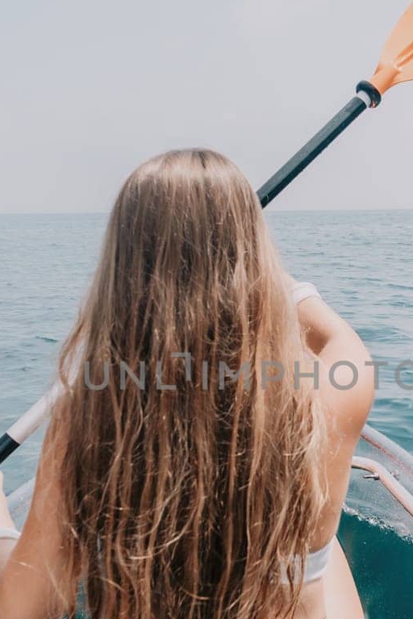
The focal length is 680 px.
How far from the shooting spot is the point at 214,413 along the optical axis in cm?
118

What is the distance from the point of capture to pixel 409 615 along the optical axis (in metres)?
2.21

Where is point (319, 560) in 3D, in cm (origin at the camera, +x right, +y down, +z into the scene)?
(22, 49, 129)

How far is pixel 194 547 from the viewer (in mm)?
1144

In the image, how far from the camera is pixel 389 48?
10.4 feet

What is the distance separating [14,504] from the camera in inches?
99.1

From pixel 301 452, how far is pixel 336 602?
2.01 ft

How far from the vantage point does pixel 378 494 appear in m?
2.66

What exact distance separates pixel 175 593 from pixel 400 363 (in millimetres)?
5953

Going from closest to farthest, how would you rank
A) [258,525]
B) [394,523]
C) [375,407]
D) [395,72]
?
[258,525] < [394,523] < [395,72] < [375,407]

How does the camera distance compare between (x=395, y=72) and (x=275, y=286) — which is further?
(x=395, y=72)

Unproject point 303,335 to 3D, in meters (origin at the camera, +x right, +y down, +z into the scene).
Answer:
(0.23, 0.06, 1.58)

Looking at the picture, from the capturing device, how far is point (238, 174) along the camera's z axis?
51.5 inches

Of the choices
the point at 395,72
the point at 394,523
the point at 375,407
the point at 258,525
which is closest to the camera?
the point at 258,525

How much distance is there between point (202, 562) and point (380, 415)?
4.59 m

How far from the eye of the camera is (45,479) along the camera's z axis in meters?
1.20

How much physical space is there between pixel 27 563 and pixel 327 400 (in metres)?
0.62

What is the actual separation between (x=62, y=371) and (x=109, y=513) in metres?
0.31

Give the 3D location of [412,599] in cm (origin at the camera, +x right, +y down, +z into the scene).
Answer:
(70, 99, 220)

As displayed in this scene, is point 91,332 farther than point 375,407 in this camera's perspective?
No

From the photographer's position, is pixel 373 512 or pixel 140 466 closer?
pixel 140 466

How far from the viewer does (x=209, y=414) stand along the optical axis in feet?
3.87

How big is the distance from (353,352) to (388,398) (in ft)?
15.2
